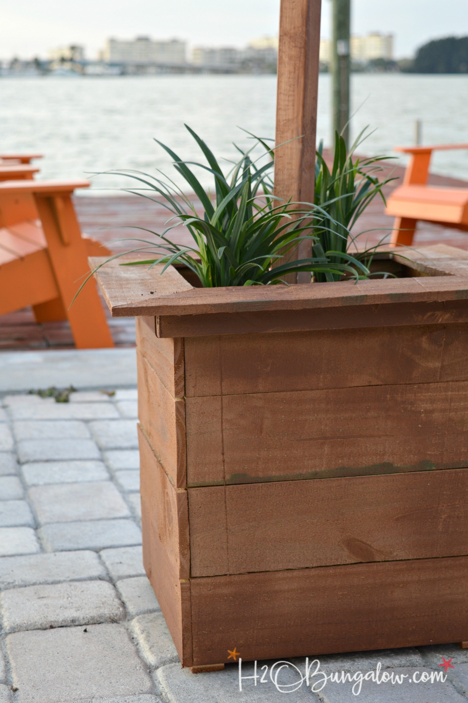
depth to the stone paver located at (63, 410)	8.7 ft
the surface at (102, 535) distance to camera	6.6 ft
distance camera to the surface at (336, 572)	5.1 ft
